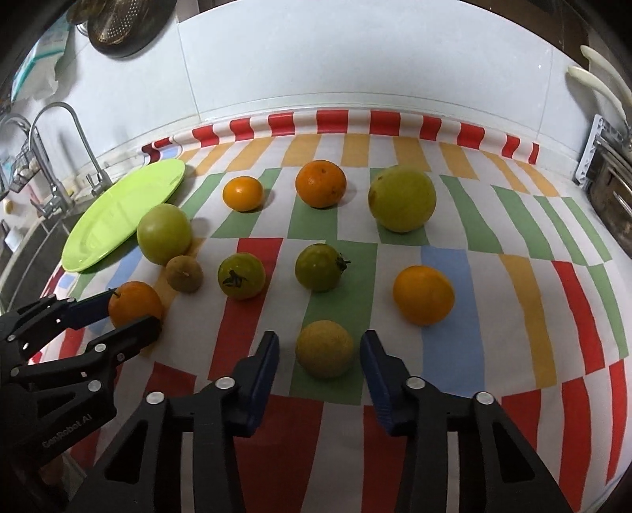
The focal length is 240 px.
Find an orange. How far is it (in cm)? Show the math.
Pixel: (321, 182)
Edge pixels: (298, 173), (343, 195)
Span in pixels = √((343 − 298)² + (195 − 173)²) = 50 px
Physical span ≈ 4.1 cm
Distance = focal length × physical span / span in pixels = 240 × 4.1 / 50 = 19.7 cm
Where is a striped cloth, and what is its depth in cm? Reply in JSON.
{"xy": [516, 212], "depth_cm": 18.9}
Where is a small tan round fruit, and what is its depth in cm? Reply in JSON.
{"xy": [183, 271], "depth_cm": 14.4}
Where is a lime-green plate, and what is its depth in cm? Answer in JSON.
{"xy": [113, 218], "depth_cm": 24.1}
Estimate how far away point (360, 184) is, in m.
0.222
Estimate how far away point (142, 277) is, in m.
0.171
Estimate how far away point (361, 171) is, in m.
0.240
